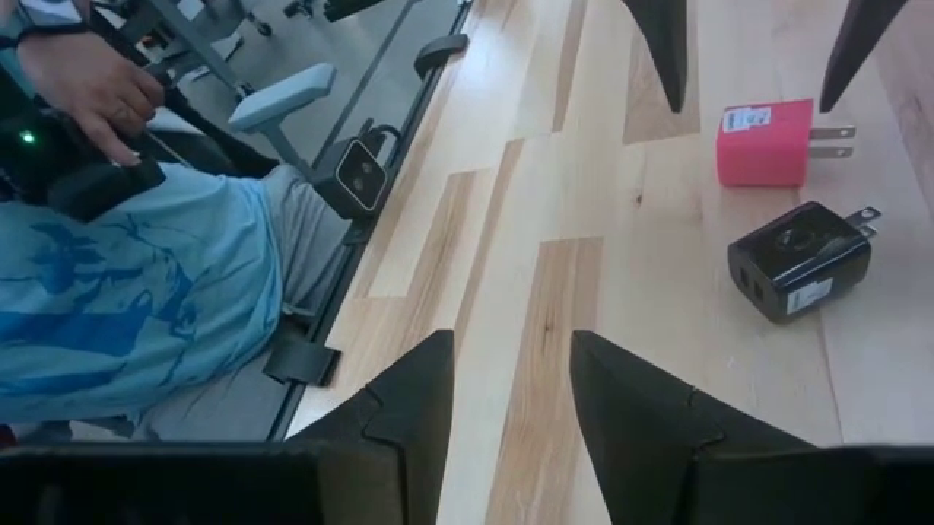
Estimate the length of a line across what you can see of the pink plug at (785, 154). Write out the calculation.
Real size ≈ 4.0 cm
Edge pixels: (785, 102), (785, 185)
Size in the image = 185 − 102 = 83 px
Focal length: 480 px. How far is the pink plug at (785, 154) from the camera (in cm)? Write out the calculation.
Depth = focal length × real size ÷ size in the image = 480 × 4.0 ÷ 83 = 23.1 cm
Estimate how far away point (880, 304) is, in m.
0.19
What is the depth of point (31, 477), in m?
0.04
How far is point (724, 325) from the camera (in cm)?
21.3
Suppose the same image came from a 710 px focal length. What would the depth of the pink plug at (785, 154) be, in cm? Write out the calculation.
Depth = focal length × real size ÷ size in the image = 710 × 4.0 ÷ 83 = 34.2 cm
